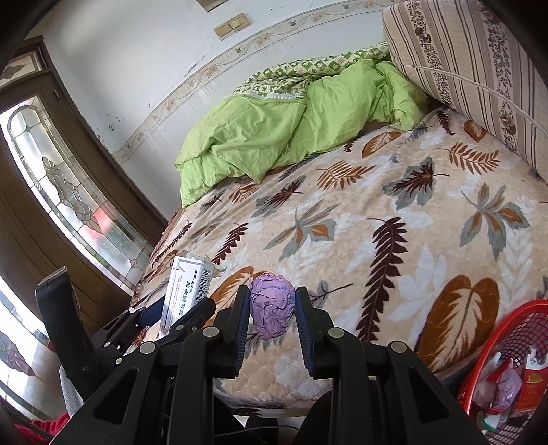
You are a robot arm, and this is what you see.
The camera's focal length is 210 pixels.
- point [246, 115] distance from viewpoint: 26.5 inches
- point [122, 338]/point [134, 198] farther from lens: point [134, 198]
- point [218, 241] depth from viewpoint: 22.3 inches
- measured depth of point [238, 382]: 10.4 inches
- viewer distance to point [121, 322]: 6.8 inches
